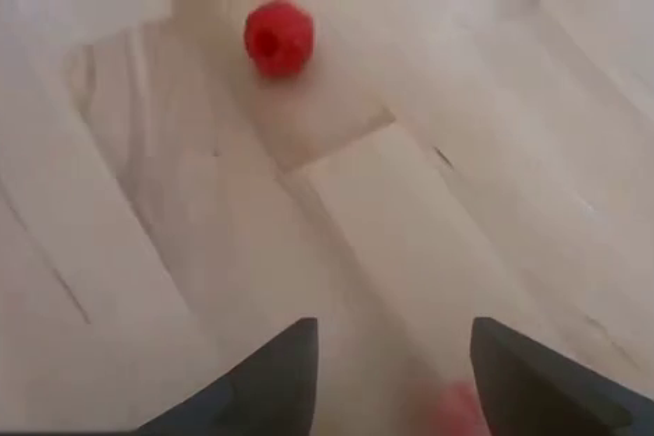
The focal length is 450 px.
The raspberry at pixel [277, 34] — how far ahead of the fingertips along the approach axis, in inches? 2.7 inches.
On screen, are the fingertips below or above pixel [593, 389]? Above.
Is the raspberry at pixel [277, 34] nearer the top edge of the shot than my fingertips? Yes.
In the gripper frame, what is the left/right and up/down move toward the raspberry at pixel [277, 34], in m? Left by 0.037 meters and up by 0.071 meters.
